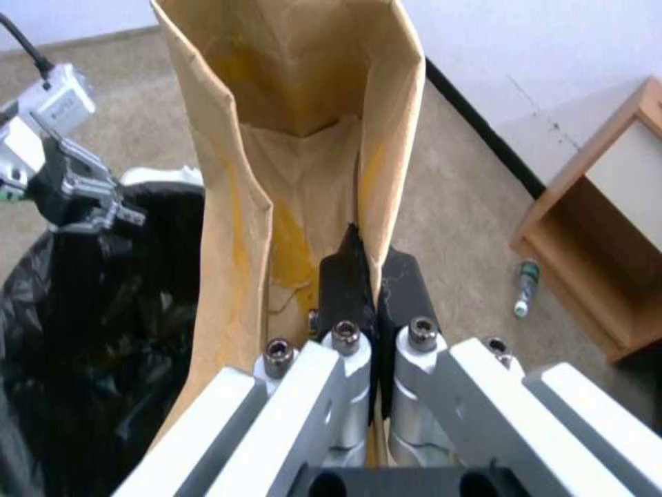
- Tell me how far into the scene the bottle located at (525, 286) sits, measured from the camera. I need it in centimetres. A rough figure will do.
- ~102cm
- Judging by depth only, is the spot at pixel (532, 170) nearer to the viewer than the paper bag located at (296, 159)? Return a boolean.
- False
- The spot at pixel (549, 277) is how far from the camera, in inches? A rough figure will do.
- ~43in
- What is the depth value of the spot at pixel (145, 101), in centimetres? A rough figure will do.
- ~90cm
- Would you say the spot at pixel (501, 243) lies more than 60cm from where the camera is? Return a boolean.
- True
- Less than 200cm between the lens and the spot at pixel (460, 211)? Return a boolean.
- True
